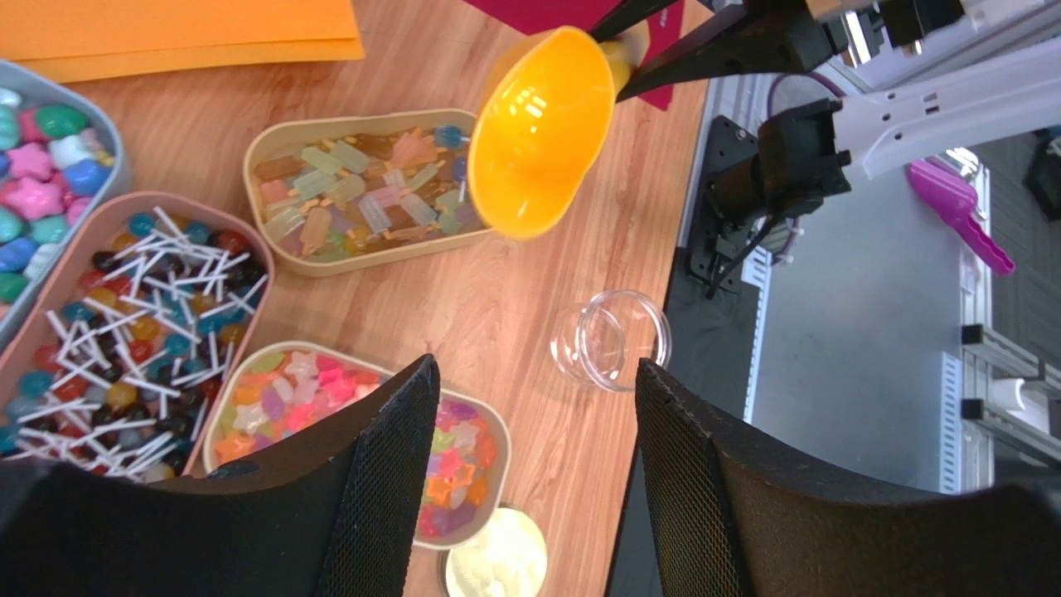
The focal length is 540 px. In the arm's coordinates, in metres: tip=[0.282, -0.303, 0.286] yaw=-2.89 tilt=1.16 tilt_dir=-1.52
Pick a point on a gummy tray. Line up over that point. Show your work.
Gummy tray: pixel (42, 92)
Going straight down, the gripper lands at: (377, 410)
Gap right in the image ≈ -0.211 m
Gap up in the image ≈ 0.173 m
Image right, in the arm's axes = (cos(yaw), sin(yaw)) = (cos(-2.89), sin(-2.89)) = (-0.969, -0.249)
Image up, in the arm's axes = (-sin(yaw), cos(yaw)) = (0.249, -0.969)
Move = gap right * image right + gap up * image up = -0.211 * (-0.969, -0.249) + 0.173 * (0.249, -0.969) = (0.248, -0.115) m
New position = tip + move = (0.282, -0.303) + (0.248, -0.115) = (0.530, -0.418) m
Length of the move = sqrt(0.248^2 + (-0.115)^2) = 0.273 m
Lined up already (within 0.02 m)? 0.273 >= 0.02, so no
